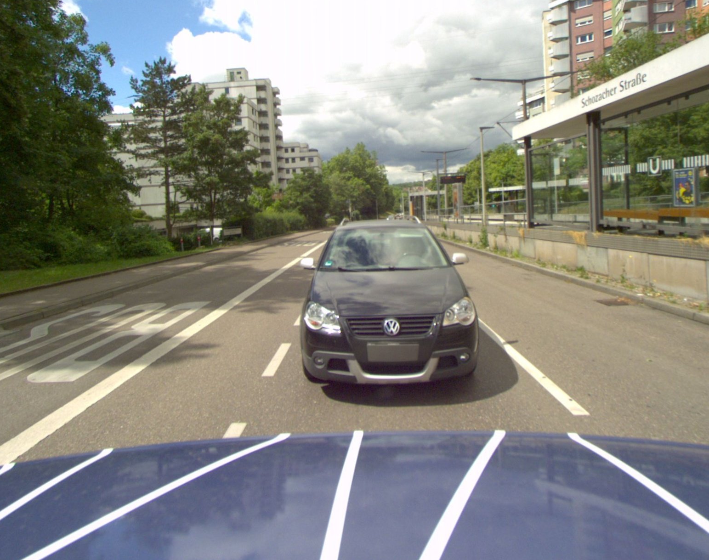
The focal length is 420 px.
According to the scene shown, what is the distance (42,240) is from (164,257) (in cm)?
472

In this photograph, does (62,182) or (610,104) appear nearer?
(610,104)

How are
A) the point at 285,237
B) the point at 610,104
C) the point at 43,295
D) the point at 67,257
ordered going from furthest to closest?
the point at 285,237 > the point at 67,257 > the point at 43,295 > the point at 610,104

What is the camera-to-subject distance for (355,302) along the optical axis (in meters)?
3.88

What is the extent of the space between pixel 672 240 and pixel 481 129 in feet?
36.5

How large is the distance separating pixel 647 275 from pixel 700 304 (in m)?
1.16

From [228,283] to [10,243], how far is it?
32.9 ft

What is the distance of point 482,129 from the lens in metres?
16.3

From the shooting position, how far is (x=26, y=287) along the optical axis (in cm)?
1035

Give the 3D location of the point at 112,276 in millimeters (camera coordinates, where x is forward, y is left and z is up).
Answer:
(12528, 7142, 151)

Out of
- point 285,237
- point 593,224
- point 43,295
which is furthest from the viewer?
point 285,237

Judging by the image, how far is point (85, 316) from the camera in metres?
8.06

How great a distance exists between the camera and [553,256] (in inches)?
423

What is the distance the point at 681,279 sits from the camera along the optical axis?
6433 millimetres

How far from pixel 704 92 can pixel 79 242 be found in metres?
21.7

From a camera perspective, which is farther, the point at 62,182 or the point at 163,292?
the point at 62,182

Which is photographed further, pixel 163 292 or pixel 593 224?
pixel 163 292

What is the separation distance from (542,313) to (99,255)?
18.8 metres

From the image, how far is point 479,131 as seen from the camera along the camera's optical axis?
1632 cm

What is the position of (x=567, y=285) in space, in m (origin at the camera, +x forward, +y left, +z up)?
(8.94, -4.52, -0.08)

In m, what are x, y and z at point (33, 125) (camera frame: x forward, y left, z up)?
(13.70, 10.90, 5.26)

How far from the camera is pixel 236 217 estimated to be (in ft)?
98.9

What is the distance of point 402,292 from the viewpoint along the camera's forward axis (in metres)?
4.03
